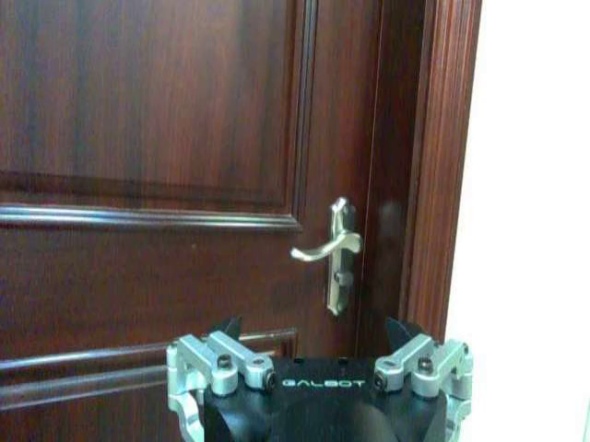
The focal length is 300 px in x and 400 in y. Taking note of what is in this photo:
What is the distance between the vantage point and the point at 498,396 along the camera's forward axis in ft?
1.791

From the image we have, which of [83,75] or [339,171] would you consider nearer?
[83,75]

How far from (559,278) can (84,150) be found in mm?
808

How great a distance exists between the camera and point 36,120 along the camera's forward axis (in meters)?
0.339

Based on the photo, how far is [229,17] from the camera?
0.402 metres

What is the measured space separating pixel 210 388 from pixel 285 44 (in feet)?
1.290

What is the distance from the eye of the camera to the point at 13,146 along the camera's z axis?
33.4 centimetres

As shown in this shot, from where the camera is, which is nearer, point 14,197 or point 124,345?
point 14,197

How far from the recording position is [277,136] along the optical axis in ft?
1.465

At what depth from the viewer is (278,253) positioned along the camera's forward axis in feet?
1.521

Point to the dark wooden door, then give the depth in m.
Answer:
[147, 139], 0.383 m

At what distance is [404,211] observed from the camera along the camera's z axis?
17.06 inches

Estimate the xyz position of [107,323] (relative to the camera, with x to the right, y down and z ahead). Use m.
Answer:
(-0.253, 0.097, 0.389)

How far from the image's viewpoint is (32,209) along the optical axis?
1.136ft

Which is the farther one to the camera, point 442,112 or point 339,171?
point 339,171

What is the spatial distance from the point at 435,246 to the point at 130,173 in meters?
0.417

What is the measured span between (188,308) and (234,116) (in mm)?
215

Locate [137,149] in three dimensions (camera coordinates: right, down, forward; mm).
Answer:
(-208, -72, 380)
